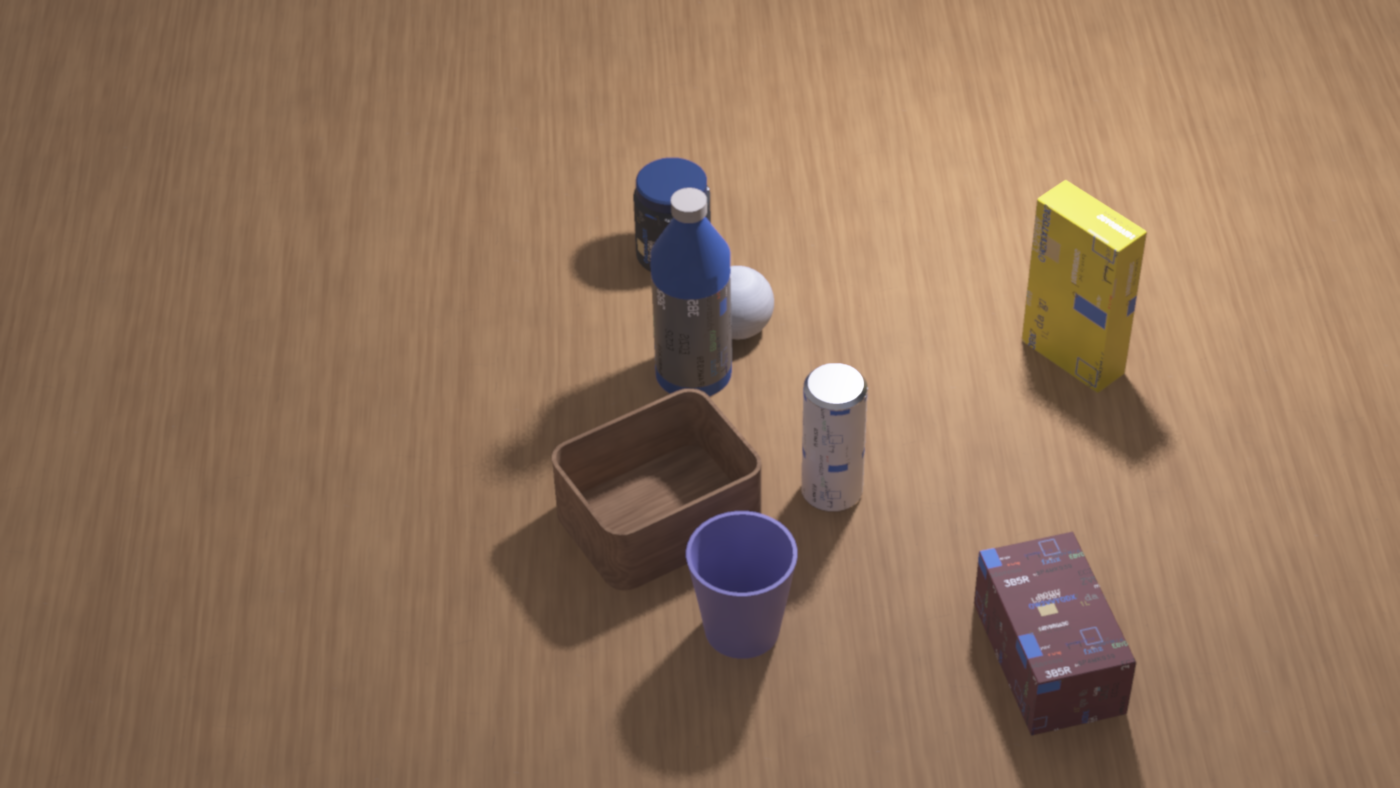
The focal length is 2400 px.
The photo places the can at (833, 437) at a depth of 1.98m.
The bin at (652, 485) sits 2.07m from the camera.
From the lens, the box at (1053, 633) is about 1.87m away.
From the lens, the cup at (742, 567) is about 1.96m away.
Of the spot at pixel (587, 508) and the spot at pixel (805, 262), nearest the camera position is the spot at pixel (587, 508).
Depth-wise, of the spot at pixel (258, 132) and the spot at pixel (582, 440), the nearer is the spot at pixel (582, 440).
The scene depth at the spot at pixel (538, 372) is 2.17m.
